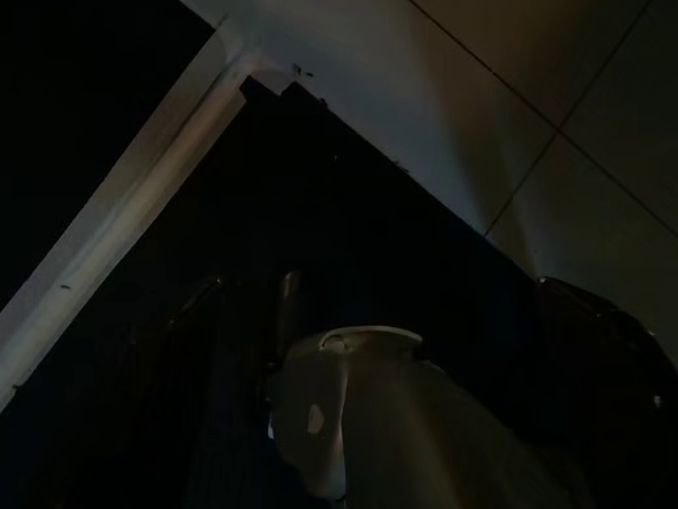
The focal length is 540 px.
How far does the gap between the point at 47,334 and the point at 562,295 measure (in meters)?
0.54

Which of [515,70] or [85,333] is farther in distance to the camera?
[515,70]

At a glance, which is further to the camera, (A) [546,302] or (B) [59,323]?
(B) [59,323]

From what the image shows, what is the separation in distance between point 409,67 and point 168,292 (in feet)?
1.19

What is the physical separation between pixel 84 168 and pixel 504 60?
1.605 ft

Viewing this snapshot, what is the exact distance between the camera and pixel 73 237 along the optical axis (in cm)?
52.9

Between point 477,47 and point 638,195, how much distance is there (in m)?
0.32

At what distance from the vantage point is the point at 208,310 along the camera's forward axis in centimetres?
12.8

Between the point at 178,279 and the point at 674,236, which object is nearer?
the point at 178,279

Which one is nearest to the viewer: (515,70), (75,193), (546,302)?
(546,302)

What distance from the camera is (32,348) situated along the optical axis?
52.6 centimetres

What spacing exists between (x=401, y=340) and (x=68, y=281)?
1.231 ft

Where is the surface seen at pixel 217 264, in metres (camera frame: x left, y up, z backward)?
(0.128, -0.011, -0.574)

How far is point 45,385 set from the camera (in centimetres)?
53.2

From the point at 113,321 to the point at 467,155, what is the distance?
1.421ft

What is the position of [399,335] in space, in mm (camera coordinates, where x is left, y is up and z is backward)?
(-36, -47, -312)

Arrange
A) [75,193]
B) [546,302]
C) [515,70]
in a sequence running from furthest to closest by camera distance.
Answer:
[515,70], [75,193], [546,302]

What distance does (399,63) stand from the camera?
60.1 cm

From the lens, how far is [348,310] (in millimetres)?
626

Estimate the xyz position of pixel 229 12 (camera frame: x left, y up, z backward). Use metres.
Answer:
(0.113, 0.251, -0.549)

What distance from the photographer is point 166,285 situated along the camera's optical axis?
22.05 inches

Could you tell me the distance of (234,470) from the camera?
587 millimetres

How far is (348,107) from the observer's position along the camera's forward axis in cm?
59.0
